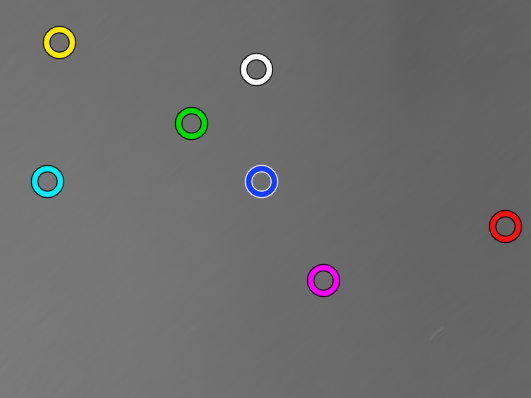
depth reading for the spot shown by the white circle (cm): 34.9
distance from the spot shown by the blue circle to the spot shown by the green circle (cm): 4.6
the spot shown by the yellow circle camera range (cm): 33.1
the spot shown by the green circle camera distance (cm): 34.6
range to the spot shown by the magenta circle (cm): 36.6
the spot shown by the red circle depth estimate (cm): 38.0
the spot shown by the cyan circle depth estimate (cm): 33.6
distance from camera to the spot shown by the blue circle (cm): 35.5
